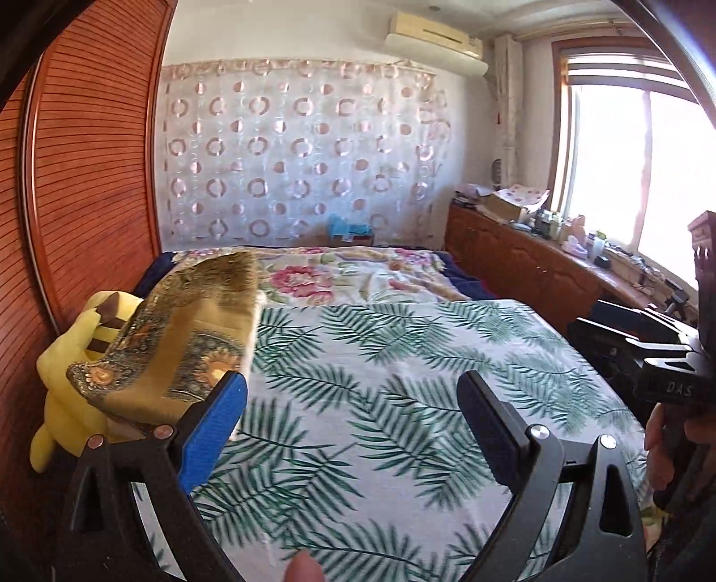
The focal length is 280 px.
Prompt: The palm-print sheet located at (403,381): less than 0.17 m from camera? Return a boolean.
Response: False

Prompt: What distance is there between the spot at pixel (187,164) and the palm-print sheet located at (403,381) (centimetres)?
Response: 199.9

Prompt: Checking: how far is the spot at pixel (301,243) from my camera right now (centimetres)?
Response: 196.5

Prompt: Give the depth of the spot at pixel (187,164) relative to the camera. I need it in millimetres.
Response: 1514

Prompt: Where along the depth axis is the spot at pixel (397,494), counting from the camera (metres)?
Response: 0.195

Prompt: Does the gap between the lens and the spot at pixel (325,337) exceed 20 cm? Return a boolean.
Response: True

